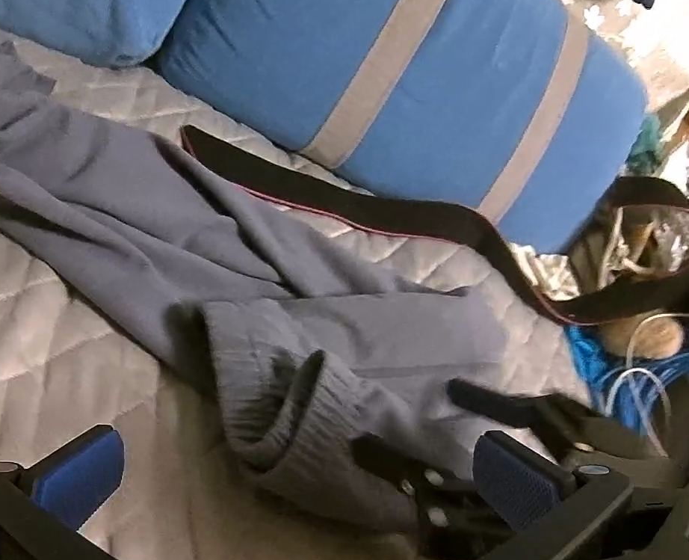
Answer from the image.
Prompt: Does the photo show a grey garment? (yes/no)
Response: yes

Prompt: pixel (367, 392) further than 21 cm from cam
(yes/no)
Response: yes

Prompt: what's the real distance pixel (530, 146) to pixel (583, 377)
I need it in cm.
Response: about 30 cm

